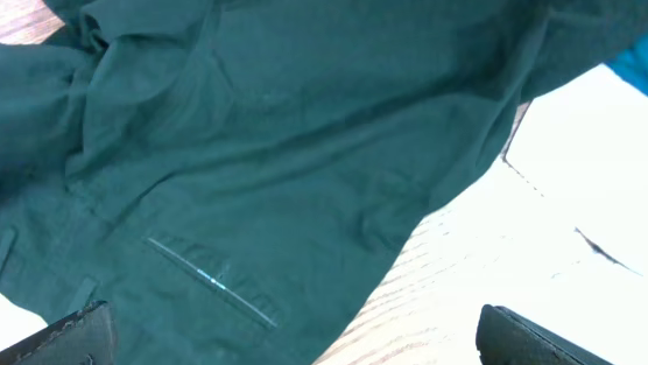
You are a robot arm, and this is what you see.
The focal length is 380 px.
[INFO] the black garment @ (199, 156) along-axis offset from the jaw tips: 0.220m
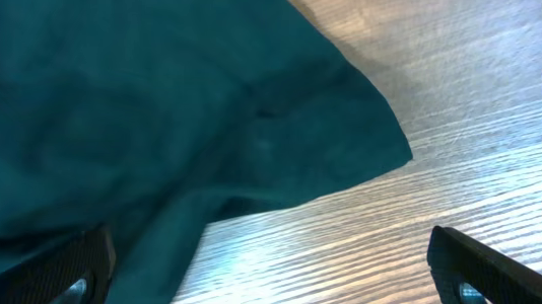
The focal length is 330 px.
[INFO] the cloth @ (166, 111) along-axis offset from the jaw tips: 0.125m
